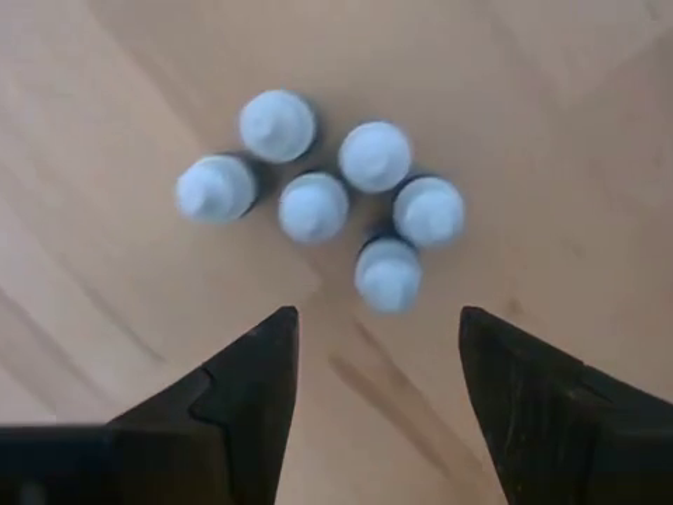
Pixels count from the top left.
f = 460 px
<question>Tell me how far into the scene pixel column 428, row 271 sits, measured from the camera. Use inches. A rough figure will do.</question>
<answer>6 in</answer>
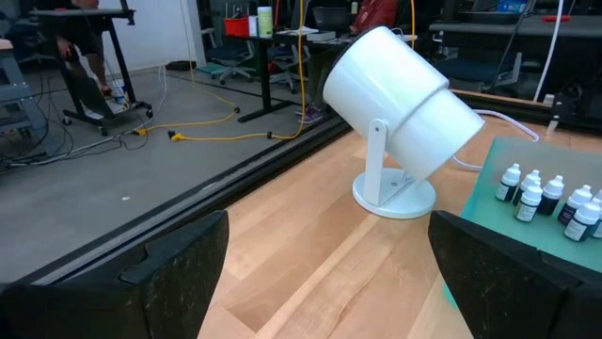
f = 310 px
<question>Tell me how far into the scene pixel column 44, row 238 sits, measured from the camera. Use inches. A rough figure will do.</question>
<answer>61 in</answer>
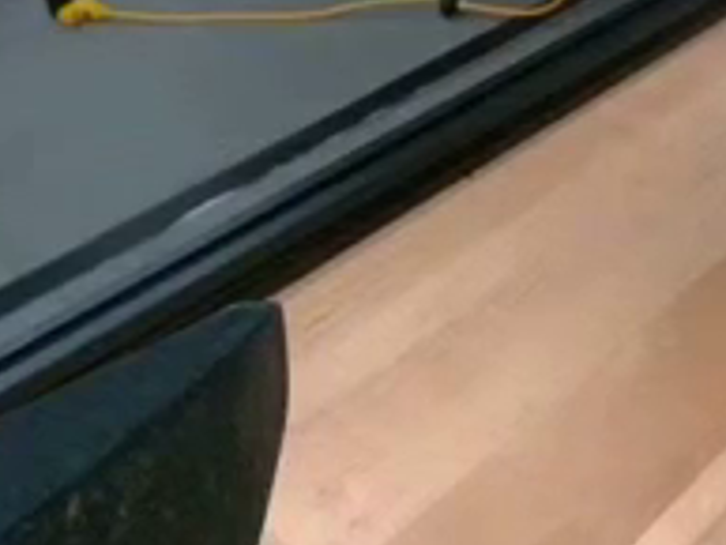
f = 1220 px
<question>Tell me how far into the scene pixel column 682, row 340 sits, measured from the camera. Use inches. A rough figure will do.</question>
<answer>14 in</answer>
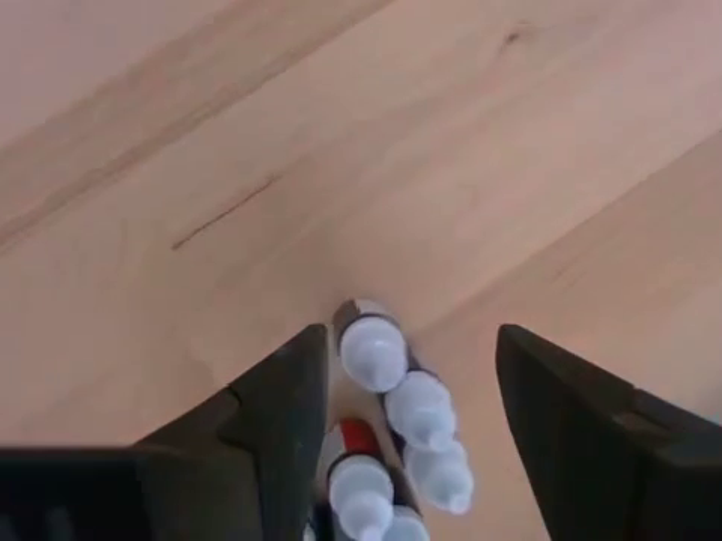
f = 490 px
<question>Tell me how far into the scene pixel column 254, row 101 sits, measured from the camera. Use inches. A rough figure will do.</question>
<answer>6 in</answer>
